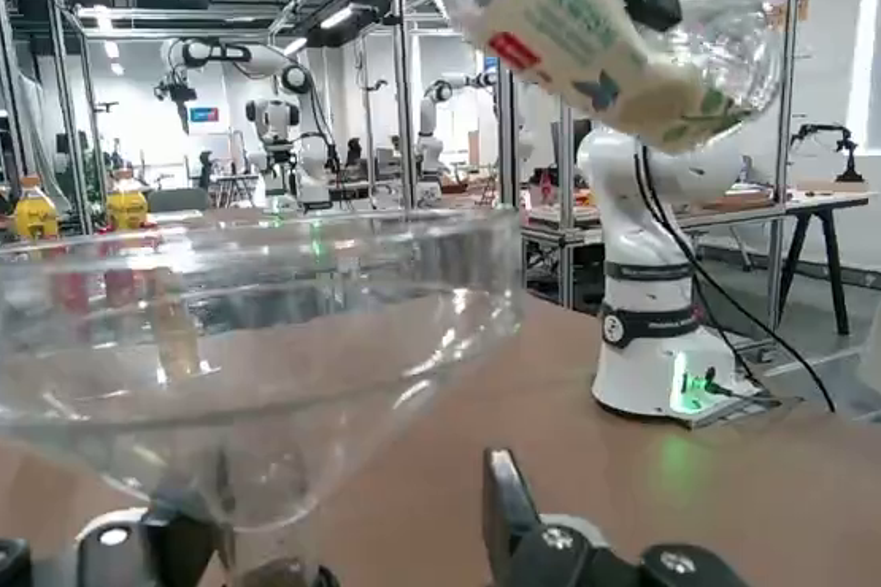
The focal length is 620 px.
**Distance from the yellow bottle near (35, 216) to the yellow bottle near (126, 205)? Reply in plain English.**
Straight line: 14.2 cm.

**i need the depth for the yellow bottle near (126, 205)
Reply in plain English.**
I'd say 107.7 cm.

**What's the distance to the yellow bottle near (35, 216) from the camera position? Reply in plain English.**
Approximately 100.5 cm.

